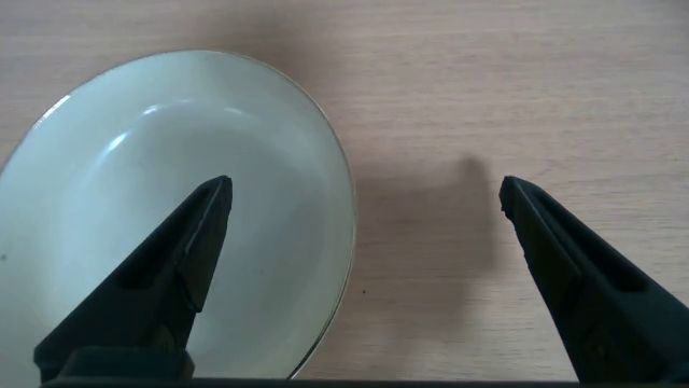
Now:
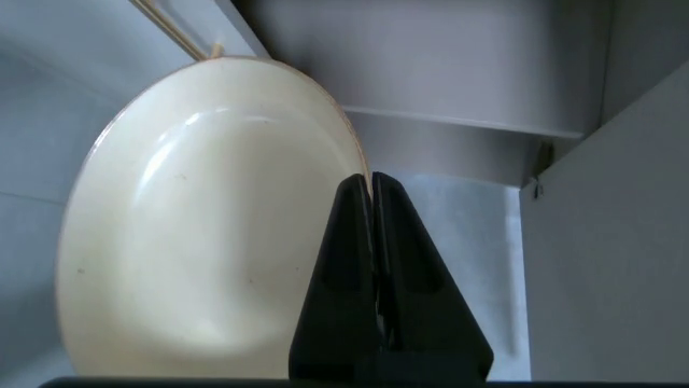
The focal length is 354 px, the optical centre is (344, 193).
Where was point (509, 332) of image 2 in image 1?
out of view
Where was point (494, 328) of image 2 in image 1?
out of view
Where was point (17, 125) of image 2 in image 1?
out of view
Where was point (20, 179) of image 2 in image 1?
out of view
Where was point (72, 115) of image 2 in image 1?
out of view
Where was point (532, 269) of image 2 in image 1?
out of view
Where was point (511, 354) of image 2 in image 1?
out of view
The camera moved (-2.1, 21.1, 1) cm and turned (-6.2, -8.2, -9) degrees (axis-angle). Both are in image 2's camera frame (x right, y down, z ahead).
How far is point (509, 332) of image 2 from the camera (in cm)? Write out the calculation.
Match in image 1: out of view, so can't triangulate
Depth by eye ≈ 74.1 cm
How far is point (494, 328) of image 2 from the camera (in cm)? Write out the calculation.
Match in image 1: out of view, so can't triangulate
Depth by eye ≈ 74.8 cm
